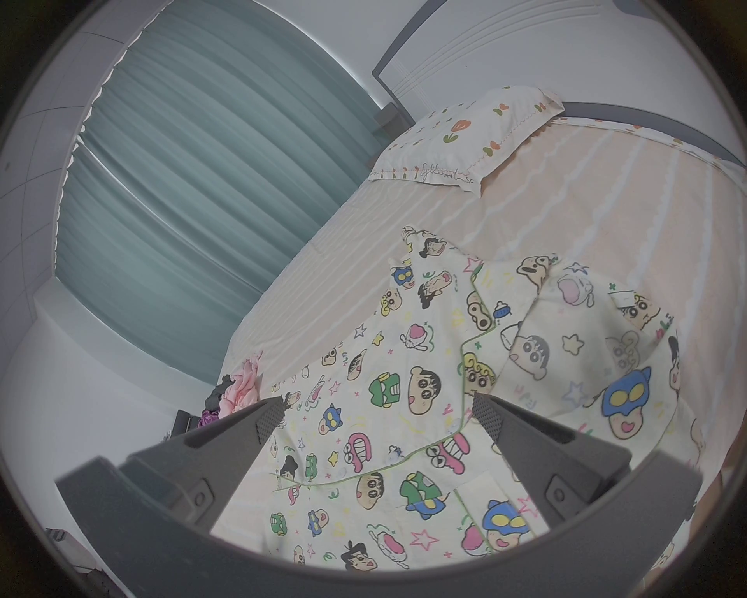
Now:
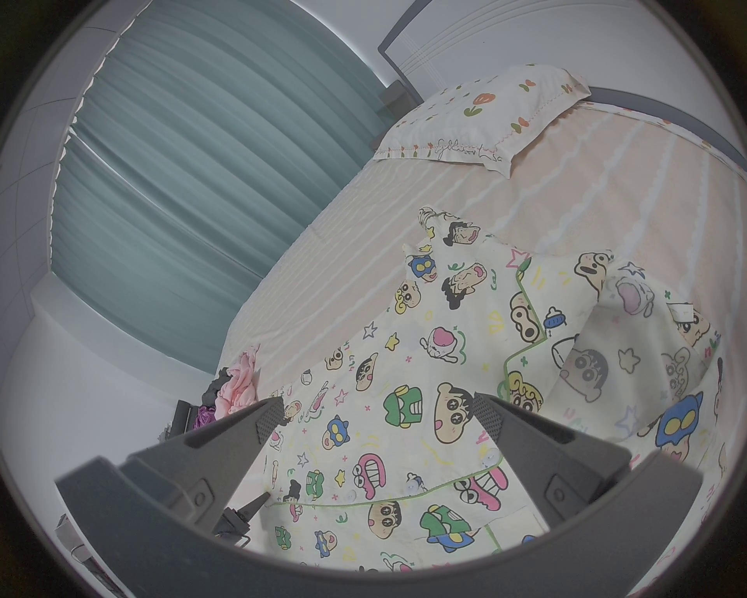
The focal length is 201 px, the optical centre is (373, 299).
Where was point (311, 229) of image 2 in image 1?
[311, 244]
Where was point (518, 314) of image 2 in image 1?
[474, 309]
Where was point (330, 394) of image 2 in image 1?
[326, 386]
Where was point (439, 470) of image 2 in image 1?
[413, 438]
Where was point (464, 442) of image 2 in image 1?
[433, 413]
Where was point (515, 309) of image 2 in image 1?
[471, 305]
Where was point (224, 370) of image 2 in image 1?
[227, 377]
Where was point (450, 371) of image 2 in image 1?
[421, 358]
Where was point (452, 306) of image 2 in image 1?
[424, 306]
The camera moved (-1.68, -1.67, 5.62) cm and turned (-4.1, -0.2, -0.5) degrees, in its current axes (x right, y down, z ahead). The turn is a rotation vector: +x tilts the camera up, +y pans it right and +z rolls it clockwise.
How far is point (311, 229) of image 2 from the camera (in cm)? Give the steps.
Match in image 1: (311, 244)
Lens distortion: small
Without the rotation = (311, 244) rotated by (4.1, 0.2, 0.5) degrees = (311, 228)
Parallax in y = 228 - 229 = -1 px, too small to triangulate
Depth by eye ~ 99.2 cm
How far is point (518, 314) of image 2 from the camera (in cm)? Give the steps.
Match in image 1: (474, 309)
Lens distortion: too large to triangulate
Depth by eye ~ 15.9 cm
